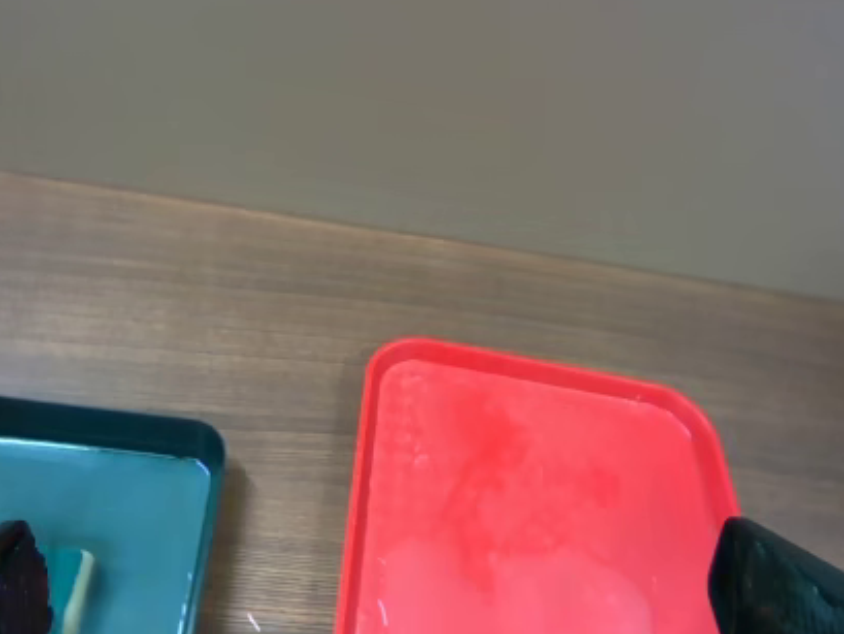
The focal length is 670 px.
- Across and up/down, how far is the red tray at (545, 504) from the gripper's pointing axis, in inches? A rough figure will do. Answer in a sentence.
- It's 5 inches right and 11 inches down in the gripper's frame.
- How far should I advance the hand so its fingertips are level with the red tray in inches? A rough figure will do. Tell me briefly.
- Looks like 12 inches.
